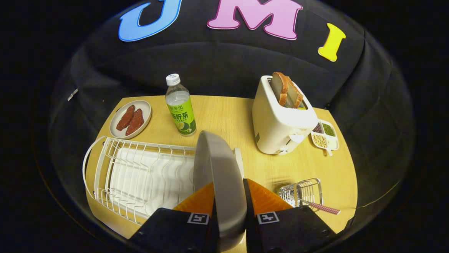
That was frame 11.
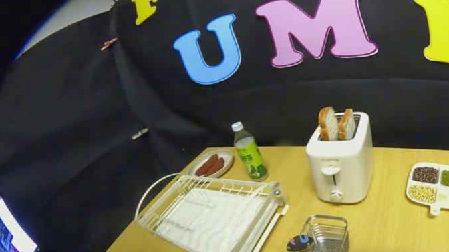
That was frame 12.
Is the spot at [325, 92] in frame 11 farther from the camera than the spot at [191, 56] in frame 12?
no
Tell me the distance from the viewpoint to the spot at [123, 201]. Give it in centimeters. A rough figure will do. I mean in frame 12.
115 cm
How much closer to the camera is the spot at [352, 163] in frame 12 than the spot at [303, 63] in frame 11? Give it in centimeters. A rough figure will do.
6 cm
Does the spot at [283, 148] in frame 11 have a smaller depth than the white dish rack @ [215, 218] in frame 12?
yes
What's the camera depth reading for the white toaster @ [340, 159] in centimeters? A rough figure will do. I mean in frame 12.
36 cm
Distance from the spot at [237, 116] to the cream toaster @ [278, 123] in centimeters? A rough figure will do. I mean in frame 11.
21 cm
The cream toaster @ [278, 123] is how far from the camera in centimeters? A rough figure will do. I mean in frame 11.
24 cm
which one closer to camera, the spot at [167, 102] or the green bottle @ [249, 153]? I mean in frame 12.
the green bottle @ [249, 153]
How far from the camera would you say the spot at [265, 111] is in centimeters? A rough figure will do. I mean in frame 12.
84 cm
